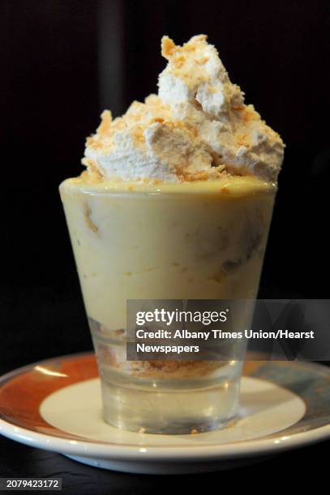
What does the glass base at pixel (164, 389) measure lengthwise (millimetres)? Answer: approx. 56 millimetres
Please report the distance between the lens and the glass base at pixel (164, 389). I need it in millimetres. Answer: approx. 457 millimetres
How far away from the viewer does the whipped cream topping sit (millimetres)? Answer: approx. 453 millimetres
